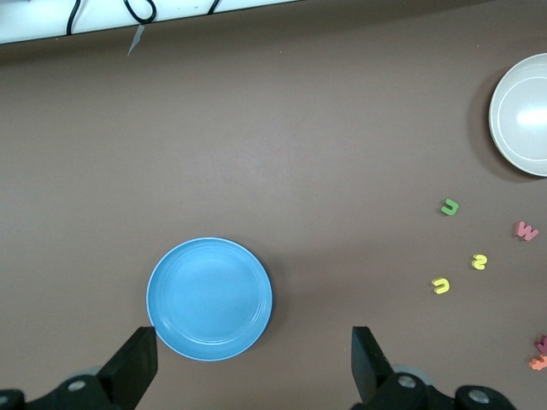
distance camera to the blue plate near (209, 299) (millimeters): 540
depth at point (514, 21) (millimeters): 548
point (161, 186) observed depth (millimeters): 541
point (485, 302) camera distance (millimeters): 555
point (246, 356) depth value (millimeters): 549
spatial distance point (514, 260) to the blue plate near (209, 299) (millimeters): 514
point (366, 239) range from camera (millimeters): 549
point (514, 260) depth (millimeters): 555
